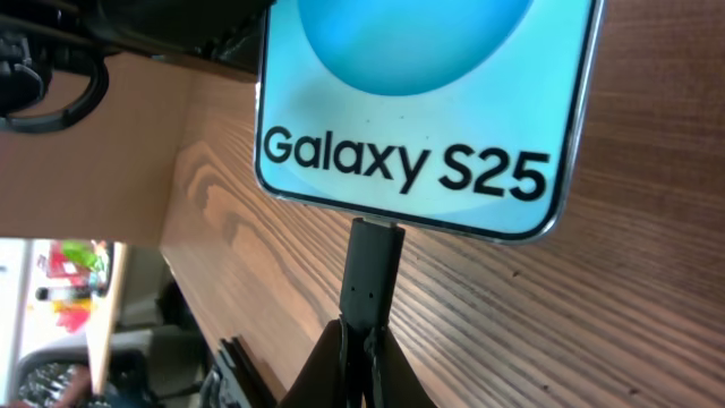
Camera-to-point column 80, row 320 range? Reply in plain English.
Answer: Estimated at 184.0 cm.
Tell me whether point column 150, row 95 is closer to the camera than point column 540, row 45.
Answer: no
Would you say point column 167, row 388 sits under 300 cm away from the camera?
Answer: yes
